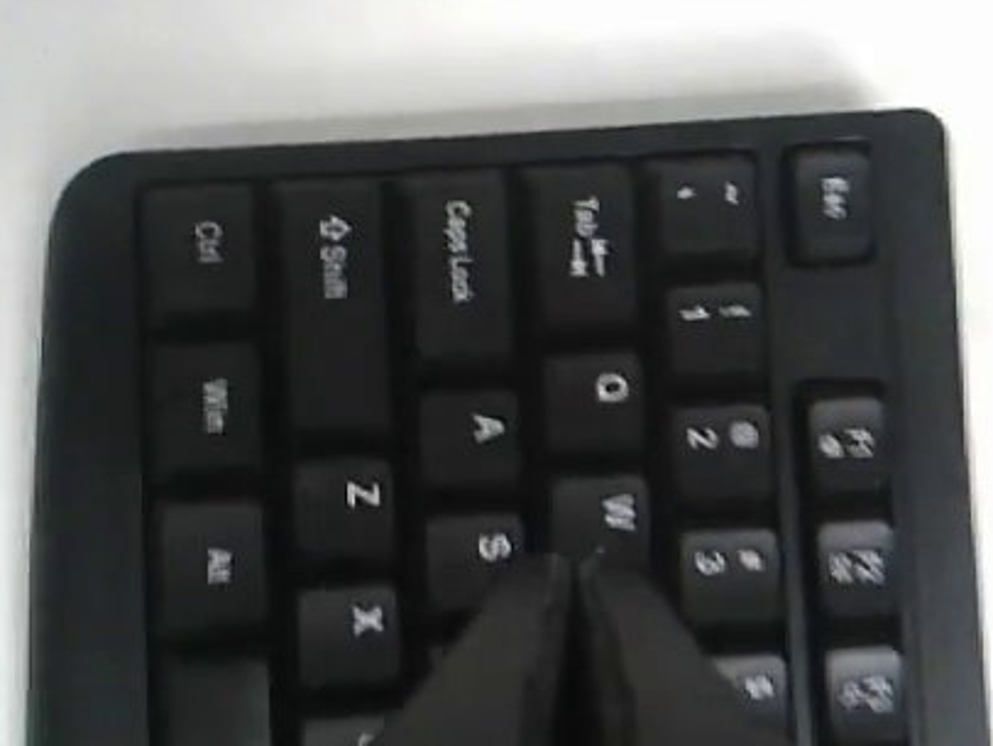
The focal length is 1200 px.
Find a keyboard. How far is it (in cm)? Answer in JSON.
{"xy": [350, 377], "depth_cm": 18.1}
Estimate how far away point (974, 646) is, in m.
0.184
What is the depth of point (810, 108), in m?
0.207
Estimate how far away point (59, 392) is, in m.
0.185
